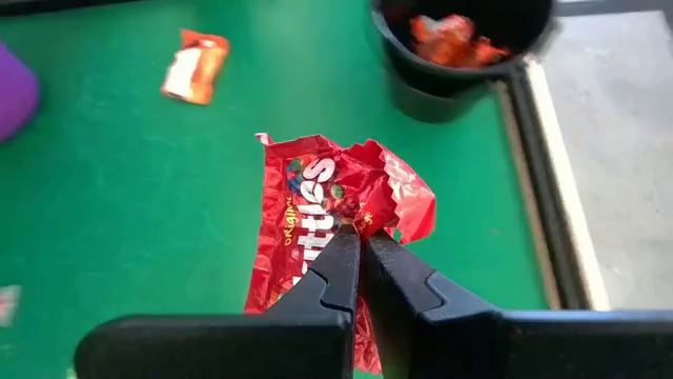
Query: I'd like the distance from the camera to the red candy packet seen at (314, 227).
A) 11.4 centimeters
B) 1.6 centimeters
C) 3.1 centimeters
D) 5.9 centimeters
Result: A
Query: Distance between the red candy packet seen at (314, 227) and the spot at (577, 231) please
A) 8.1 centimeters
B) 15.9 centimeters
C) 61.0 centimeters
D) 31.2 centimeters
Result: D
Query: the camera and the spot at (546, 305) less than 20 centimeters apart?
A) Yes
B) No
Result: B
Query: For the spot at (535, 111) and the spot at (404, 275), whose distance to the camera is larger?
A) the spot at (535, 111)
B) the spot at (404, 275)
Result: A
Query: From this vantage point, how far off is the spot at (599, 288)?
A) 53.4 centimeters
B) 164.8 centimeters
C) 30.4 centimeters
D) 93.9 centimeters
Result: C
Query: I need to know if the spot at (549, 168) is closer than 20 centimeters to the camera.
A) Yes
B) No
Result: B
Query: what depth is the spot at (577, 231) at
A) 16.6 centimeters
B) 8.7 centimeters
C) 31.7 centimeters
Result: C
